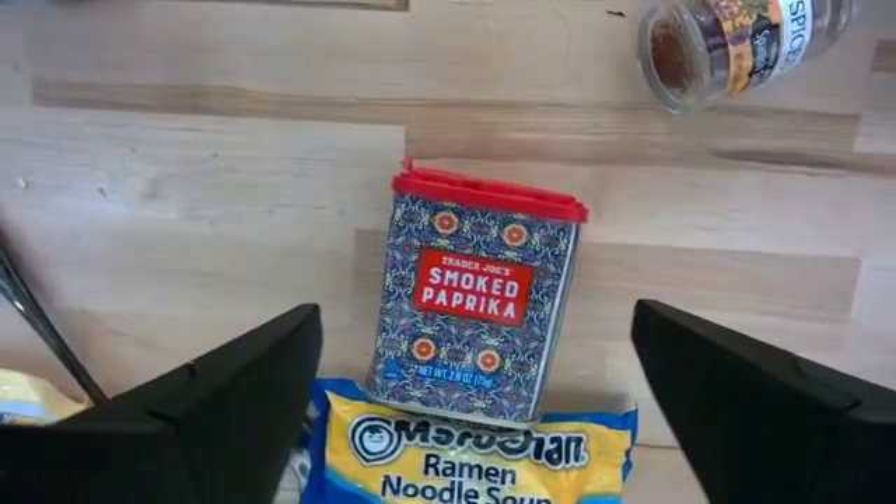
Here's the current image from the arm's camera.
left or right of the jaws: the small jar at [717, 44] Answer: right
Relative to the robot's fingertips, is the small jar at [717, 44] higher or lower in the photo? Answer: higher
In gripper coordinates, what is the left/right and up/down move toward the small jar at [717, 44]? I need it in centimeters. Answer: right by 7.6 cm / up by 6.7 cm
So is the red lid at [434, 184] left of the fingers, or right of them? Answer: left
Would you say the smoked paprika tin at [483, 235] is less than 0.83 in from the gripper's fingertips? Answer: no
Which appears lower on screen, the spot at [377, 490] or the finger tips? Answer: the spot at [377, 490]
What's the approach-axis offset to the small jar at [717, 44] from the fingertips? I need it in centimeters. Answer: 6.2 cm
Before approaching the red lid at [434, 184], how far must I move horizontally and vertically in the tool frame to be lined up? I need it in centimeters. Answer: left by 1.4 cm / up by 2.5 cm
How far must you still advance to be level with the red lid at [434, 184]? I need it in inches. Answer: 1.7 in
